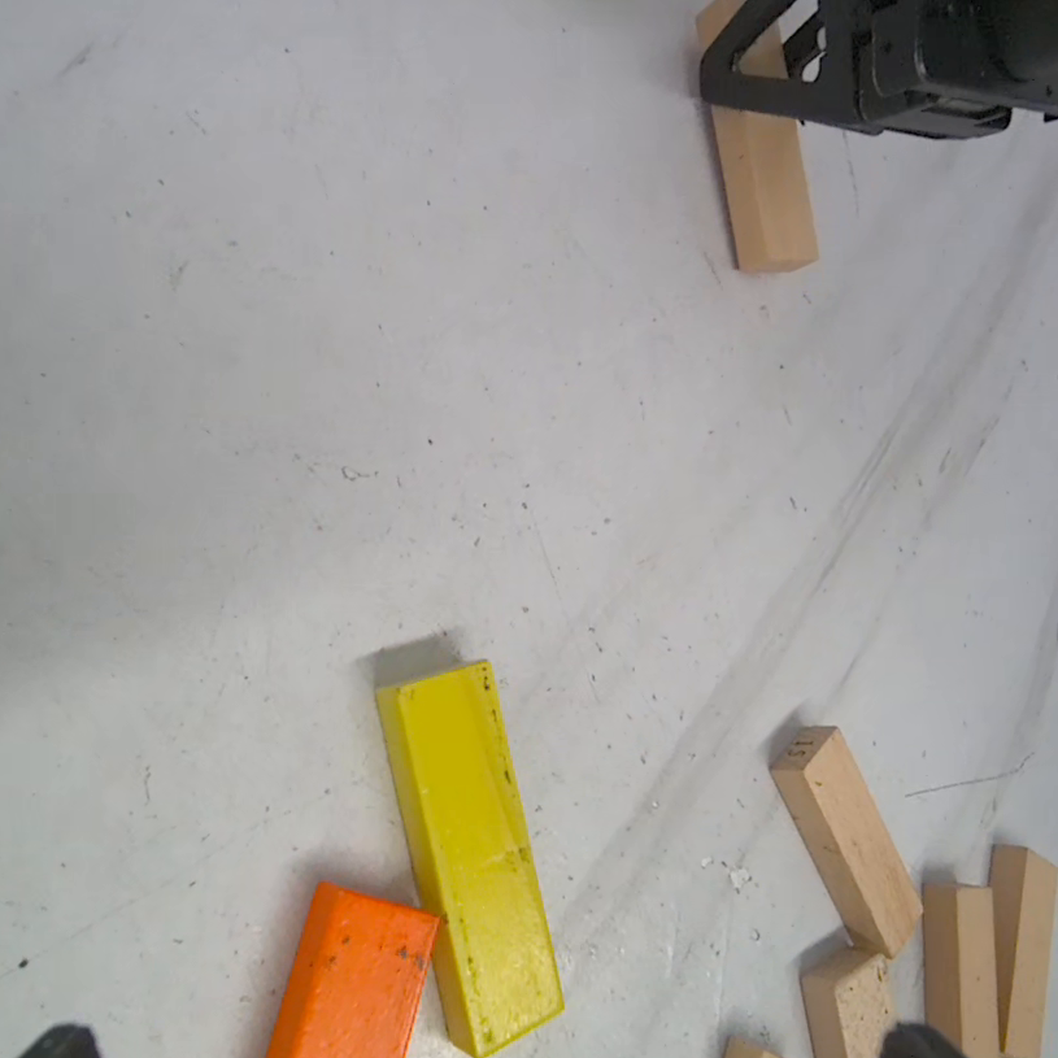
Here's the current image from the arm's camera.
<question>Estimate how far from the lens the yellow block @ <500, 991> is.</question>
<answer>roughly 0.220 meters</answer>
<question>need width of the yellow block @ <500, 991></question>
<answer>roughly 0.031 meters</answer>
